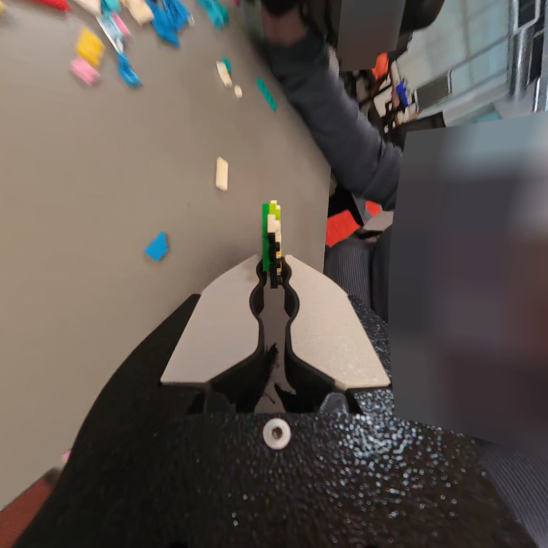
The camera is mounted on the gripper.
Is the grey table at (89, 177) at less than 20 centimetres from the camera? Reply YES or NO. YES
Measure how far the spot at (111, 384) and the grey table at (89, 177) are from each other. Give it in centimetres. Close to 9.9 centimetres.
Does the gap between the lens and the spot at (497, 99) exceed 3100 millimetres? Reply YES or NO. YES
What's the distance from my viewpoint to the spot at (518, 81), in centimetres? Approximately 441.4 centimetres.
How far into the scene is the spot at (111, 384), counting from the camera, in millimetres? Somewhere near 62 millimetres.
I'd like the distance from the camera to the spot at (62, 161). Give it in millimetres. Depth: 102 millimetres.
